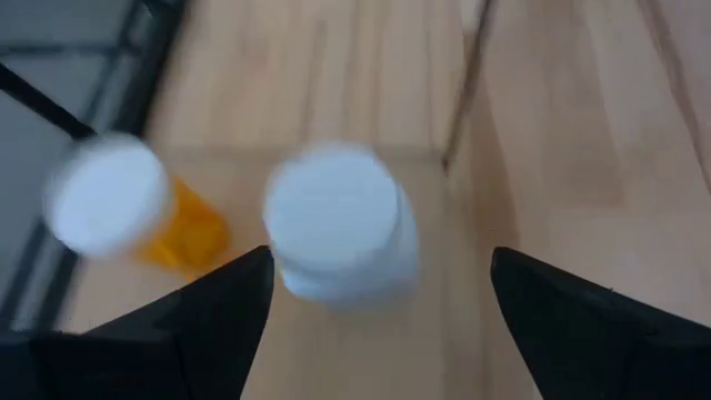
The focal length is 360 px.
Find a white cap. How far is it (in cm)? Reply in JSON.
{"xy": [107, 196], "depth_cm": 13.3}
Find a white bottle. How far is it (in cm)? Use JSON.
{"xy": [339, 220], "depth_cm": 10.2}
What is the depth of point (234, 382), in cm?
8.0
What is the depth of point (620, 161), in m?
0.232
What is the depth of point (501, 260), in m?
0.103
